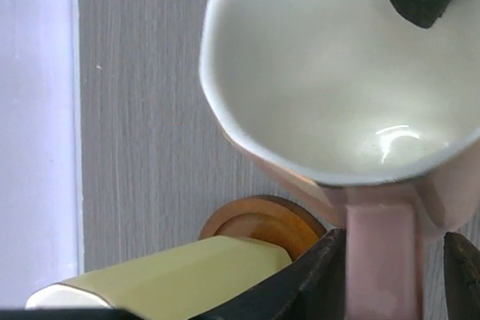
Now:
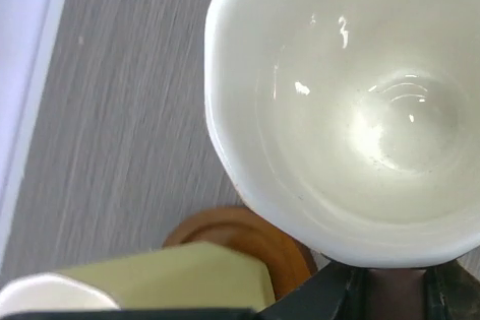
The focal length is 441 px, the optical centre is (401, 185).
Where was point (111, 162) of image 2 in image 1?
[144, 173]
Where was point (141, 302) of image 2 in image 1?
[137, 300]
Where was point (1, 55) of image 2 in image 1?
[43, 95]
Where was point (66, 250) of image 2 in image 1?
[128, 259]
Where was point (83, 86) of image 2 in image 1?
[109, 109]
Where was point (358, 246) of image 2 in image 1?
moved
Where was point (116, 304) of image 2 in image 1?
[110, 305]
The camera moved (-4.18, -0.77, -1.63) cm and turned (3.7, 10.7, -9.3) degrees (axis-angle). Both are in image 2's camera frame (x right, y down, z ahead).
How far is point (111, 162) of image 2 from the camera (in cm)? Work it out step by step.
In image 1: (144, 173)
Lens distortion: small
With the camera's turn undone = (144, 173) rotated by (-3.7, -10.7, 9.3) degrees = (24, 147)
Parallax in x = 24 - 111 = -87 px
Pixels from centre = 24 - 401 = -377 px
Depth = (focal length * move right - pixels from centre * move ahead) / parallax = (441 * (-4.18) - (-377) * (-1.63)) / (-87) = (-1843.38 - 614.51) / (-87) = -2457.89 / (-87) = 28.3 cm
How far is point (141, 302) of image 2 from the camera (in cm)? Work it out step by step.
In image 1: (137, 300)
Lens distortion: small
With the camera's turn undone = (137, 300) rotated by (-3.7, -10.7, 9.3) degrees = (-18, 292)
Parallax in x = -18 - 141 = -159 px
Pixels from centre = -18 - 401 = -419 px
Depth = (focal length * move right - pixels from centre * move ahead) / parallax = (441 * (-4.18) - (-419) * (-1.63)) / (-159) = (-1843.38 - 682.97) / (-159) = -2526.35 / (-159) = 15.9 cm
